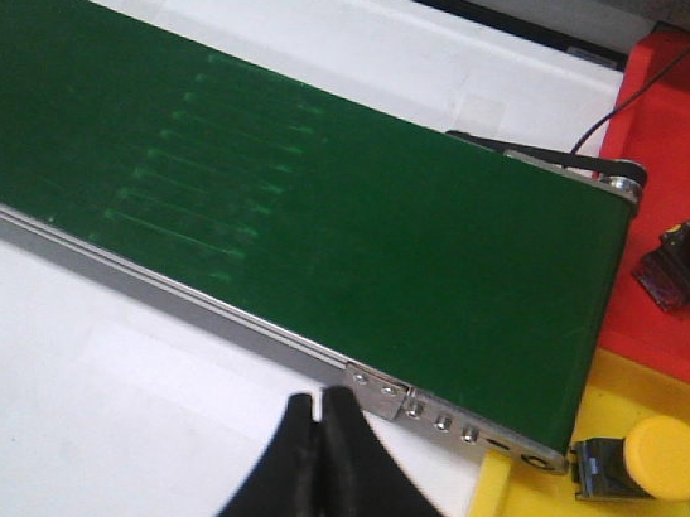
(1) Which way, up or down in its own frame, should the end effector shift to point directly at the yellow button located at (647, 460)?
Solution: You'd move down.
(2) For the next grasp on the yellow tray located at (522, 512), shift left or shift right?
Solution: Going by the photo, right.
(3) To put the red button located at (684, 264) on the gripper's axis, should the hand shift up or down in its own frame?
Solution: It's down in the gripper's frame.
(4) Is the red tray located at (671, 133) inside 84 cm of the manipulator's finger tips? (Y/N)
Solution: Y
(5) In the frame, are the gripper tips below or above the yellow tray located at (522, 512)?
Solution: In the frame, the gripper tips are above the yellow tray located at (522, 512).
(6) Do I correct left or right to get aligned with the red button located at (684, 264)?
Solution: Easy: right.
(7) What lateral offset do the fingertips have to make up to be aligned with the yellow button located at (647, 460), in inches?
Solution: Looks like 5.7 in right.
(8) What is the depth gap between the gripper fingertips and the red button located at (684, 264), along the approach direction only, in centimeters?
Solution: That'd be 23.4 cm.
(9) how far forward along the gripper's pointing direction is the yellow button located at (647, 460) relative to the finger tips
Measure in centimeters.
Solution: 13.0 cm ahead.
